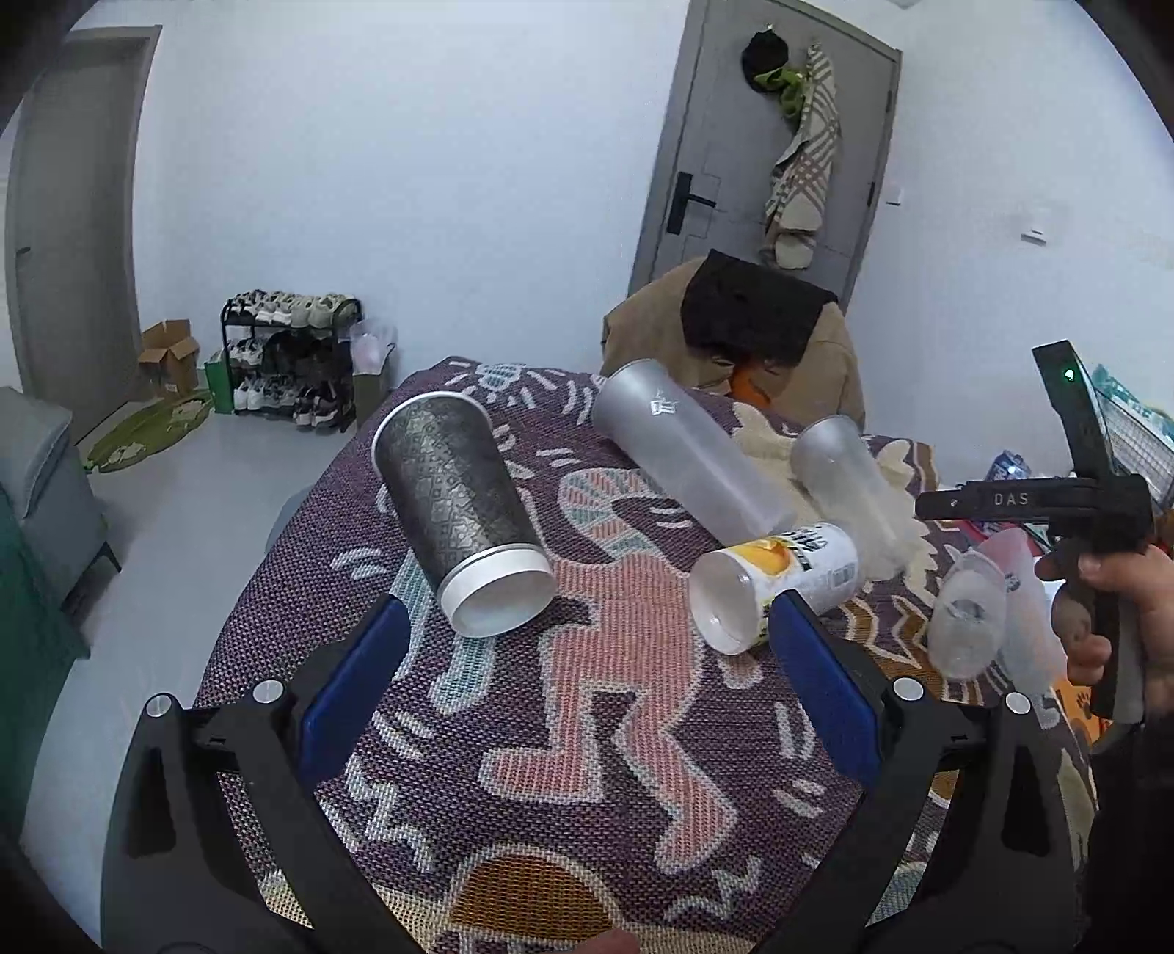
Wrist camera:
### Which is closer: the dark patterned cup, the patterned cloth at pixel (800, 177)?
the dark patterned cup

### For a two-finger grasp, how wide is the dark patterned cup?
6.8 cm

